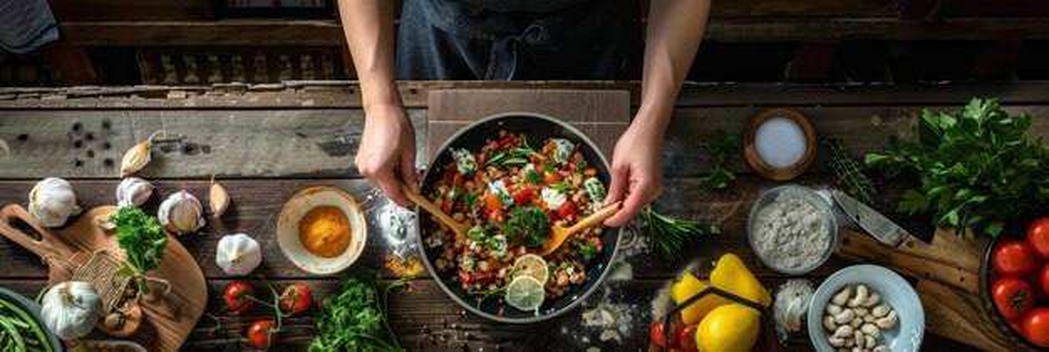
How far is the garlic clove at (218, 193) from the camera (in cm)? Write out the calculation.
Endpoints: (216, 173), (216, 218)
Real size ≈ 13.3 cm
Apparent size = 218 - 173 = 45 px
Focal length ≈ 800 px
Distance from the camera = focal length · real size / apparent size = 800 · 13.3 / 45 = 236.4 cm
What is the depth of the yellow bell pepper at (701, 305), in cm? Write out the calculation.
Endpoints: (684, 323), (723, 298)
Real size ≈ 13.1 cm
Apparent size = √((723 - 684)² + (323 - 298)²) = 46 px
Distance from the camera = focal length · real size / apparent size = 800 · 13.1 / 46 = 227.8 cm
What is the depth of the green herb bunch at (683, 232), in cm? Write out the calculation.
Endpoints: (643, 209), (717, 233)
Real size ≈ 22.9 cm
Apparent size = √((717 - 643)² + (233 - 209)²) = 78 px
Distance from the camera = focal length · real size / apparent size = 800 · 22.9 / 78 = 234.9 cm
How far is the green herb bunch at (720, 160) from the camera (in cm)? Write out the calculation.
Endpoints: (720, 131), (720, 190)
Real size ≈ 17.8 cm
Apparent size = 190 - 131 = 59 px
Distance from the camera = focal length · real size / apparent size = 800 · 17.8 / 59 = 241.4 cm
